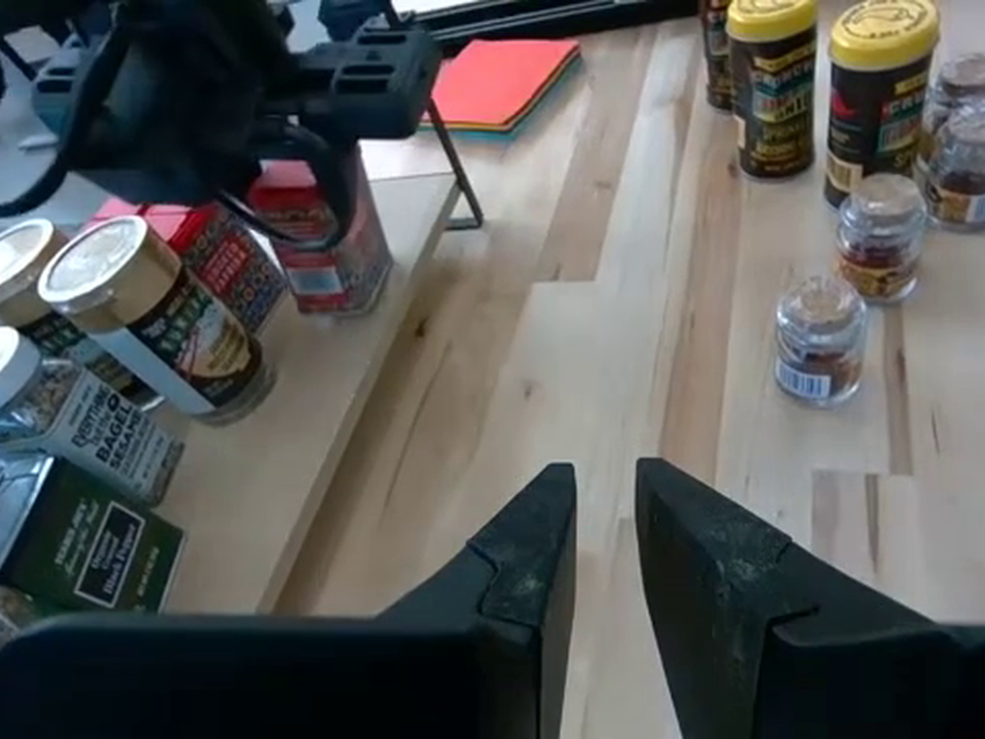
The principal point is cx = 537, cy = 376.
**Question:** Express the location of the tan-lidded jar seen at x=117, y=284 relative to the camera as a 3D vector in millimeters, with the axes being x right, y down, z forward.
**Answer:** -192, -42, 303

